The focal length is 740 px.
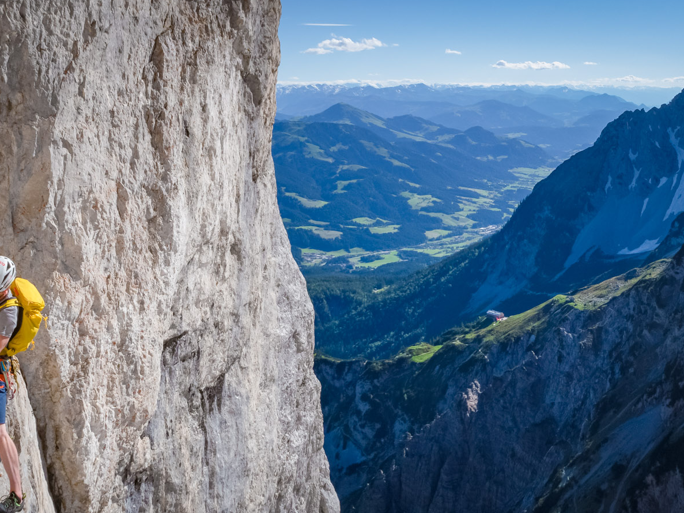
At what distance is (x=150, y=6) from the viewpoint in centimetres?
1594

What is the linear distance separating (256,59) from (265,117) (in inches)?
89.7

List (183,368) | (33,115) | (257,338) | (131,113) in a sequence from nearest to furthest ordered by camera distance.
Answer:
1. (33,115)
2. (131,113)
3. (183,368)
4. (257,338)

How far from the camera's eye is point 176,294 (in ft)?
56.4

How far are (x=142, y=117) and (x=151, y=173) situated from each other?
112cm

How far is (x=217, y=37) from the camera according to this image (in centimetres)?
1892

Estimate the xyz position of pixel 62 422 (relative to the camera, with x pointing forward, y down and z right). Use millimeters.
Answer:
(13347, 2896, -4756)

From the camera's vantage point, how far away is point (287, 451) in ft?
83.8

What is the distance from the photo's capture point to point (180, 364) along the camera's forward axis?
706 inches

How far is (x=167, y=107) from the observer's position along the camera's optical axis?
16.3 m

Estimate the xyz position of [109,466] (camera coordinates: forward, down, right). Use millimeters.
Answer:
(14645, 4033, -4387)

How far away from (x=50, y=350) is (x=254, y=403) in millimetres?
10438

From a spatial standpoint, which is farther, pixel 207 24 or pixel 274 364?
pixel 274 364

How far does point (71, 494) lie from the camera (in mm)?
13704

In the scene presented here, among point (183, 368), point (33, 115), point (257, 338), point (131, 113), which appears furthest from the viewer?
point (257, 338)

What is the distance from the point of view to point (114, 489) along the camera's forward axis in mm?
15112

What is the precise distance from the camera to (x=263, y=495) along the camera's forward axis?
23.1m

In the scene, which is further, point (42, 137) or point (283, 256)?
point (283, 256)

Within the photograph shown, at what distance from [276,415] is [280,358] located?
76.1 inches

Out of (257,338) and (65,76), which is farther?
(257,338)

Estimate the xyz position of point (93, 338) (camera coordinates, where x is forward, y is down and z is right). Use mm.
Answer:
(13933, 1496, -4405)

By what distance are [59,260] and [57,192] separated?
1125 mm

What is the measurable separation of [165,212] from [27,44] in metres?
4.34
